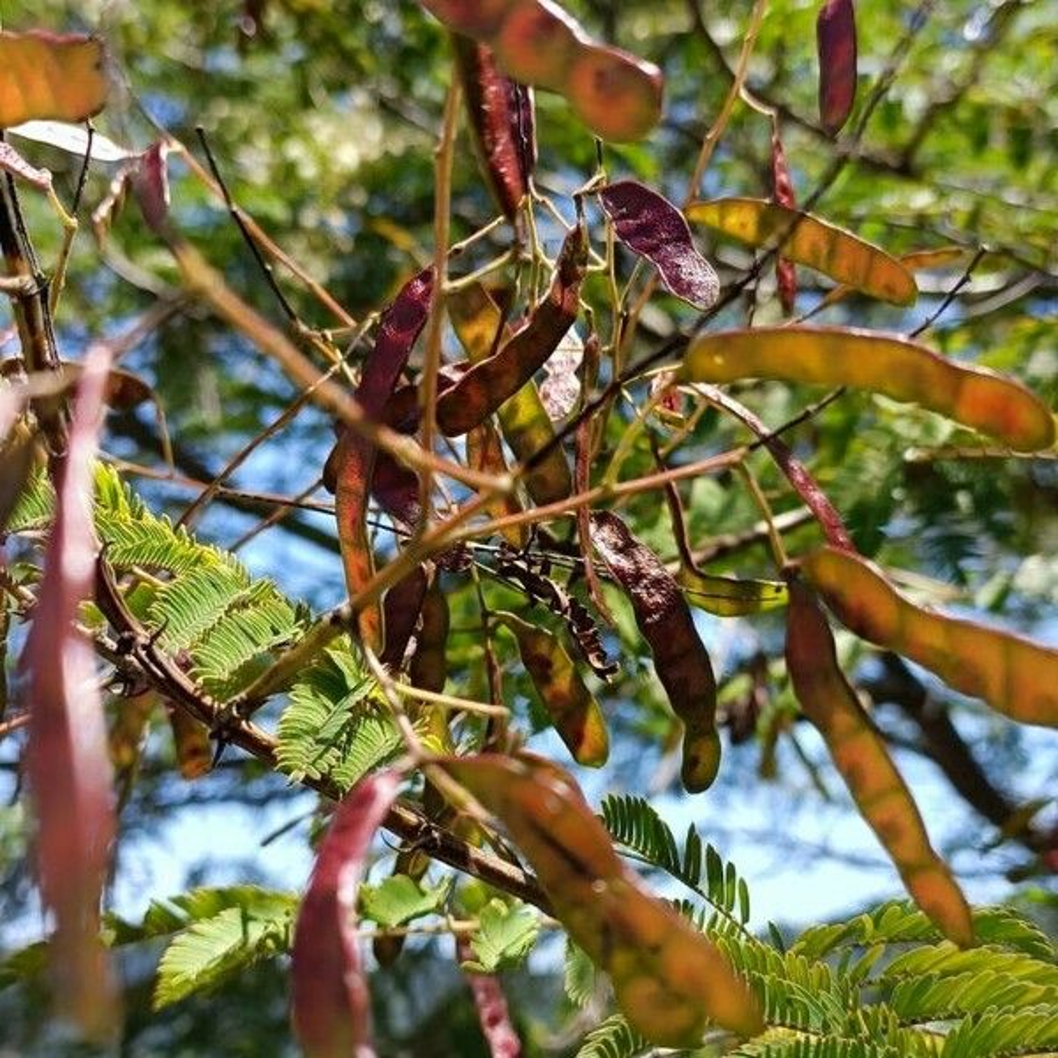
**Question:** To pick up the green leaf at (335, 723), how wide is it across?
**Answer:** Looks like 28 mm.

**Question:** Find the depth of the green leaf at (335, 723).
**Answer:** About 587 mm from the camera.

